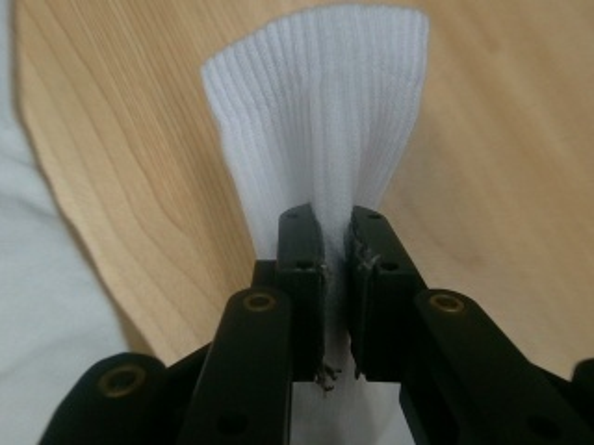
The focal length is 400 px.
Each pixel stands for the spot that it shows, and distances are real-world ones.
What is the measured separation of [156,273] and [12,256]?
0.051 m

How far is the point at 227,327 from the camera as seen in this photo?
0.216 feet

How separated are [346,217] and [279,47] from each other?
4.9 cm

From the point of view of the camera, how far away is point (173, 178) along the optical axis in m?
0.154

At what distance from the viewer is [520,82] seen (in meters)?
0.177

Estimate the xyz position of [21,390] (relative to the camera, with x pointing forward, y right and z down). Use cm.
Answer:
(13.6, -9.5, 5.8)

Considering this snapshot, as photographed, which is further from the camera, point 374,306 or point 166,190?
point 166,190

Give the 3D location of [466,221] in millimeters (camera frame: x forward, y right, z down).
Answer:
(165, 69, 0)

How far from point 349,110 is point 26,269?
125mm

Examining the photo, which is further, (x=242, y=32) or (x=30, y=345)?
(x=242, y=32)

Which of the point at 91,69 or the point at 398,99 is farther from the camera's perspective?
the point at 91,69

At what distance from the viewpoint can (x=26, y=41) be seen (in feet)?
0.511

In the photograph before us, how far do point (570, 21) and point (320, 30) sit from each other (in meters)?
0.149

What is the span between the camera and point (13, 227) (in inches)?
5.64

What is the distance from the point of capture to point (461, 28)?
0.583 ft

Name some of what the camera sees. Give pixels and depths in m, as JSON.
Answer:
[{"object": "ribbed cuff", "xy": [333, 112], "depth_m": 0.107}]

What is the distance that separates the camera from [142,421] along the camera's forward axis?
51 millimetres

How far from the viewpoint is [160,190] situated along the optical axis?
0.153 m
